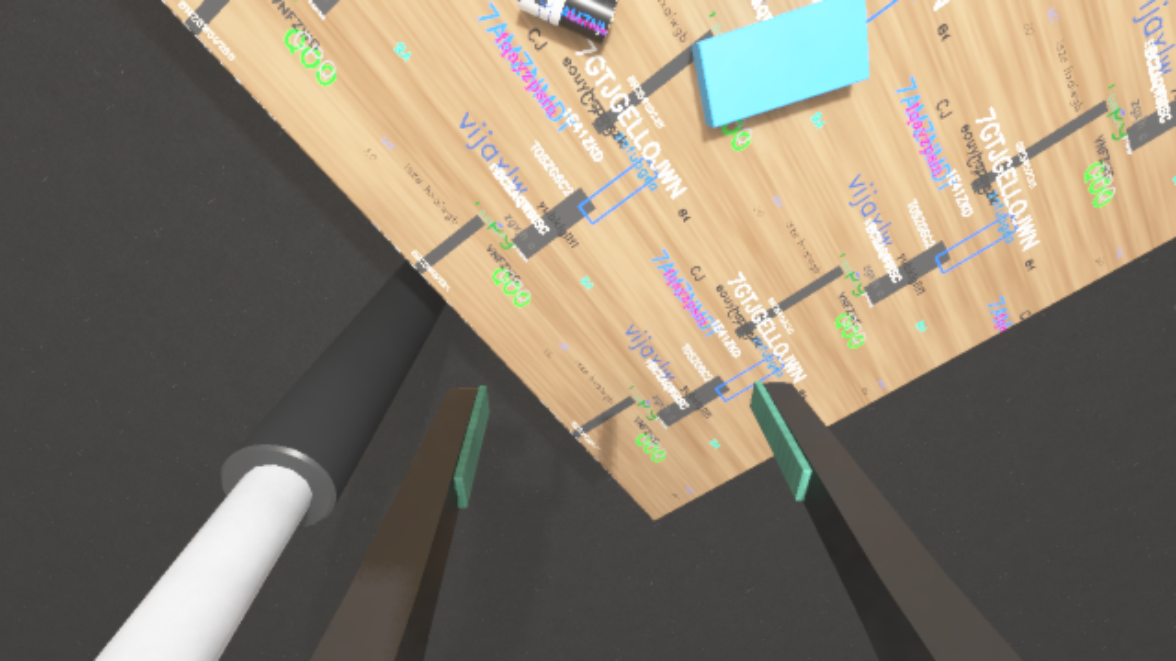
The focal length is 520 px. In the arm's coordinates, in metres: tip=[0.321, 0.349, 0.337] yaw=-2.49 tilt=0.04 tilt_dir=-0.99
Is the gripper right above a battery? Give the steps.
Battery: pixel (576, 15)
Going straight down, the gripper lands at: (590, 193)
Error right in the image ≈ -0.008 m
Error up in the image ≈ 0.099 m
Image right, in the arm's axes = (cos(yaw), sin(yaw)) = (cos(-2.49), sin(-2.49)) = (-0.795, -0.606)
Image up, in the arm's axes = (-sin(yaw), cos(yaw)) = (0.606, -0.795)
Move = error right · image right + error up · image up = -0.008 · (-0.795, -0.606) + 0.099 · (0.606, -0.795) = (0.066, -0.074) m
Target = tip + move = (0.321, 0.349) + (0.066, -0.074) = (0.387, 0.275) m
Length of the move = √(0.066² + (-0.074)²) = 0.099 m
Lined up (within 0.02 m)? 0.099 ≥ 0.02, so no
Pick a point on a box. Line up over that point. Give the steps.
Box: pixel (781, 59)
Going straight down, the gripper lands at: (590, 193)
Error right in the image ≈ 0.107 m
Error up in the image ≈ 0.077 m
Image right, in the arm's axes = (cos(yaw), sin(yaw)) = (cos(-2.49), sin(-2.49)) = (-0.795, -0.606)
Image up, in the arm's axes = (-sin(yaw), cos(yaw)) = (0.606, -0.795)
Move = error right · image right + error up · image up = 0.107 · (-0.795, -0.606) + 0.077 · (0.606, -0.795) = (-0.038, -0.126) m
Target = tip + move = (0.321, 0.349) + (-0.038, -0.126) = (0.283, 0.223) m
Length of the move = √((-0.038)² + (-0.126)²) = 0.132 m
Already lined up (within 0.02 m)? 0.132 ≥ 0.02, so no
